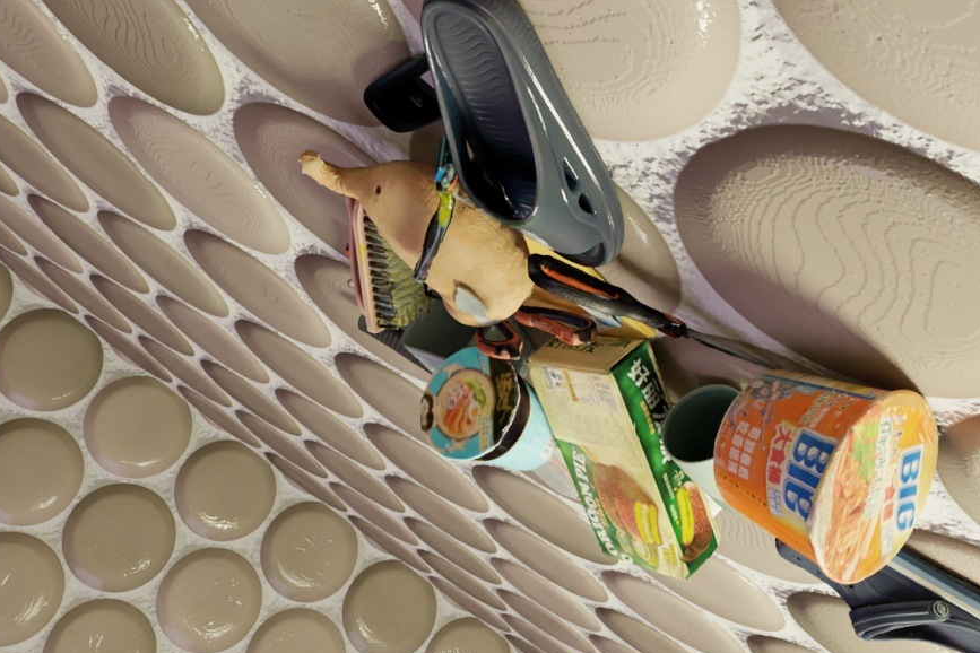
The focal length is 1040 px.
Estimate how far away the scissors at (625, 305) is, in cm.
85.6
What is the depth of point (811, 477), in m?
0.74
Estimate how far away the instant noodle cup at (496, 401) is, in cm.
102.0
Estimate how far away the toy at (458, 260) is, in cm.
88.9
